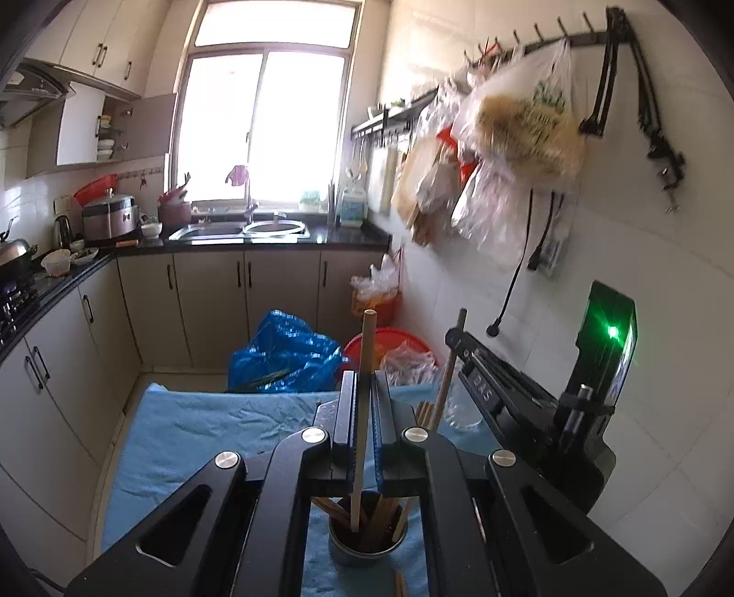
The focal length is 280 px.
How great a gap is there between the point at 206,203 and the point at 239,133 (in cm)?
51.6

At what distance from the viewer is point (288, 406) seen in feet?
1.59

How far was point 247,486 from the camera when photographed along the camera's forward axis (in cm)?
6.2

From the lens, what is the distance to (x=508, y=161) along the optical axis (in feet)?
1.37

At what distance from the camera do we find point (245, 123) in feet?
4.72

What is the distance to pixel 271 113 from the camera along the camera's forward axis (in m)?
1.45

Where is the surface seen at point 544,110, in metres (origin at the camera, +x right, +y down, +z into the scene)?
(0.303, -0.331, 0.318)

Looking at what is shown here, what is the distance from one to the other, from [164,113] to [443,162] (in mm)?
1750

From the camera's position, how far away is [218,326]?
4.346 feet

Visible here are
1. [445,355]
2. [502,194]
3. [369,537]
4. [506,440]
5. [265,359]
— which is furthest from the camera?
[445,355]

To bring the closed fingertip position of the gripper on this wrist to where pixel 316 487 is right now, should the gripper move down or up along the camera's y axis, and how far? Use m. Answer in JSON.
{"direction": "down", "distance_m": 0.017}

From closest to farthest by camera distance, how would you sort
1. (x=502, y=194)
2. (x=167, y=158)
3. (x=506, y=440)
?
1. (x=506, y=440)
2. (x=502, y=194)
3. (x=167, y=158)

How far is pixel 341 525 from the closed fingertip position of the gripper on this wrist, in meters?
0.22

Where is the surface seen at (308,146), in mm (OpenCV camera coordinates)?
(-376, -1050, 1620)

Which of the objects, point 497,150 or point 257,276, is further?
point 257,276

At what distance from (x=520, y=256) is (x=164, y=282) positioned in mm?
1472

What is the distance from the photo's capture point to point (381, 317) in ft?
4.18

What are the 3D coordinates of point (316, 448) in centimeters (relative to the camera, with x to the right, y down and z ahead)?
(-1.5, 4.2, 7.6)

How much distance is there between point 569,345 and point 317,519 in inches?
21.92

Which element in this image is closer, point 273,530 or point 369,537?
point 273,530

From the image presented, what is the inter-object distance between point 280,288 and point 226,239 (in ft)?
1.22

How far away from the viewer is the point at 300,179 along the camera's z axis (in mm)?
1701

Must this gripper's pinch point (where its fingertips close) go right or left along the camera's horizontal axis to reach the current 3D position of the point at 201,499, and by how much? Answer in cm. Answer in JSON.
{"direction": "left", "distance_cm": 4.2}

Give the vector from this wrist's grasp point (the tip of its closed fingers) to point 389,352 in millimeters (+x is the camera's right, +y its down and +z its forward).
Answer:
(83, 123, 827)

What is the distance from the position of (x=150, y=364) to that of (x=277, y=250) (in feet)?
3.51

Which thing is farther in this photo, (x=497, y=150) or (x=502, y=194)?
(x=502, y=194)

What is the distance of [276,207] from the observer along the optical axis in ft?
5.64
